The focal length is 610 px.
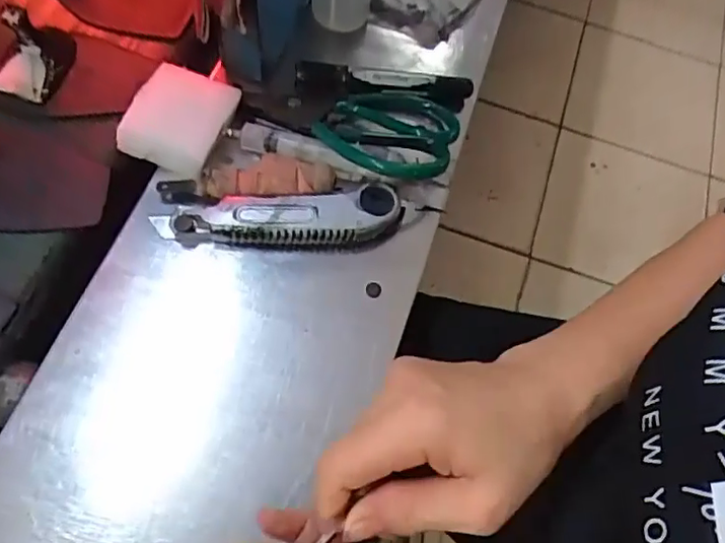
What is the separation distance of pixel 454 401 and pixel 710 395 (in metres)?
0.097

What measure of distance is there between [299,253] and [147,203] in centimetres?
10.9

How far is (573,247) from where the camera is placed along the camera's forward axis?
1575 millimetres

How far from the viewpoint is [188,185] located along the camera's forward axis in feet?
1.418

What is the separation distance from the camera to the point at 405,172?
1.345 ft

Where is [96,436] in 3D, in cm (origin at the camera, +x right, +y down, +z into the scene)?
(-15.2, 9.5, 35.7)

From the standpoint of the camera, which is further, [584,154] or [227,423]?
[584,154]

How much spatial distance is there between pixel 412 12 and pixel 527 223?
43.98 inches

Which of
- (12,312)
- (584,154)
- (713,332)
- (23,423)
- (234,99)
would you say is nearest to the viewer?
(713,332)

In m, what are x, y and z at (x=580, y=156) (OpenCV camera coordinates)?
(0.523, -0.275, 1.457)

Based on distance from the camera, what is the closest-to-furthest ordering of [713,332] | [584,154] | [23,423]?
[713,332], [23,423], [584,154]

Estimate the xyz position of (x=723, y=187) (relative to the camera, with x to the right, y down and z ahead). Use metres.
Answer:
(0.892, -0.208, 1.482)

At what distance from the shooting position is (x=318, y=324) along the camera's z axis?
15.73 inches

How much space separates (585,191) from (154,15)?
1.182 meters

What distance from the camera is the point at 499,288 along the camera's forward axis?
1.382 metres

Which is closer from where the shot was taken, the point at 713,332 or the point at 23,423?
the point at 713,332

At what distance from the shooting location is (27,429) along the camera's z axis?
359 mm

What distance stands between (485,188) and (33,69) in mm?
1116

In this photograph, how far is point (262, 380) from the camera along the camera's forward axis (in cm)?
37.8

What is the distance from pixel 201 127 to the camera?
1.427ft

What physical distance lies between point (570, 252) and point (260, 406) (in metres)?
1.360

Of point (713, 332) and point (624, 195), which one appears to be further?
point (624, 195)

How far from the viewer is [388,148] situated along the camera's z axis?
1.451ft
